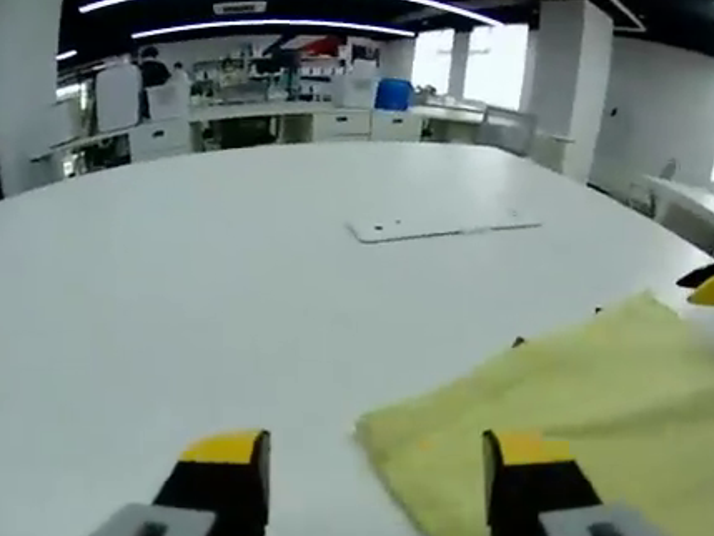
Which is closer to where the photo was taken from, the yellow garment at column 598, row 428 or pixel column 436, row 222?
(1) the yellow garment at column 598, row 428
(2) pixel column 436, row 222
(1)
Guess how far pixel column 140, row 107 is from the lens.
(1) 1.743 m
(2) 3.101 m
(1)
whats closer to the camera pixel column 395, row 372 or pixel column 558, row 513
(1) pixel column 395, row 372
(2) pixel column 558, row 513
(2)
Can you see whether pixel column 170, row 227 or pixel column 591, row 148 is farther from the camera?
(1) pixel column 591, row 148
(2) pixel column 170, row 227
(1)
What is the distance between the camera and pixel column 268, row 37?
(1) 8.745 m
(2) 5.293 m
(2)
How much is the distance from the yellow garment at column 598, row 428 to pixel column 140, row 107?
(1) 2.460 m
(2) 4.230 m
(1)
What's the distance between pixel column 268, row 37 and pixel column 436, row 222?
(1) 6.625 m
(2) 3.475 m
(1)
